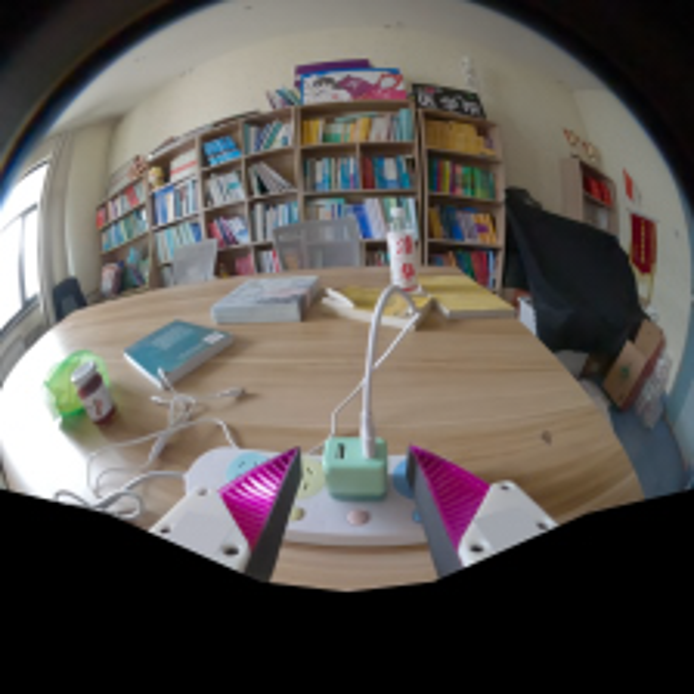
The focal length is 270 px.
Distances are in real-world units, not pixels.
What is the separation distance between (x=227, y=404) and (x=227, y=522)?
271 millimetres

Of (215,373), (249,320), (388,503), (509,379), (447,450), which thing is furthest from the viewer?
(249,320)

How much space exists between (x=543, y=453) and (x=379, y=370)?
243mm

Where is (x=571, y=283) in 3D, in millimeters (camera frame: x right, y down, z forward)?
(1456, -409, 1257)

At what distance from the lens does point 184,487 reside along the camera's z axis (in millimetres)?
203

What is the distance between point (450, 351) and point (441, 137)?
182.4 cm

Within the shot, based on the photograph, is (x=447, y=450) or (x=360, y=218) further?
(x=360, y=218)

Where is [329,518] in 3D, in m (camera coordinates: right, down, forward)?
(-0.012, 0.120, 0.160)

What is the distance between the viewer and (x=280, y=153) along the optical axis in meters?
1.50

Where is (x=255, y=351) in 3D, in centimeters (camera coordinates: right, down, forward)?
(-15.4, 0.9, 43.8)

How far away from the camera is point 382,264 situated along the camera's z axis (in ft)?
5.95

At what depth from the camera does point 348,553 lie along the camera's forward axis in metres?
0.16

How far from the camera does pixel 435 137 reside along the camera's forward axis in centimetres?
138.0

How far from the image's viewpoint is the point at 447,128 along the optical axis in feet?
4.37

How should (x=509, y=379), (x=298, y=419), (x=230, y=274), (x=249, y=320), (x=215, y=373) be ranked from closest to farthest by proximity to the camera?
(x=298, y=419), (x=509, y=379), (x=215, y=373), (x=249, y=320), (x=230, y=274)

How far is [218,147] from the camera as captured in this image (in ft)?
4.72

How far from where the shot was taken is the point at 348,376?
1.198 feet

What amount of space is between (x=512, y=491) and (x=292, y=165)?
2062 mm

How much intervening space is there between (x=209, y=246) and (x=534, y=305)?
2242 millimetres

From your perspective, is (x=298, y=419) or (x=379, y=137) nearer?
(x=298, y=419)

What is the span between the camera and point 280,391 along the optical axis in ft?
1.12

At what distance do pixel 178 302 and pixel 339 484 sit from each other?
85.8cm
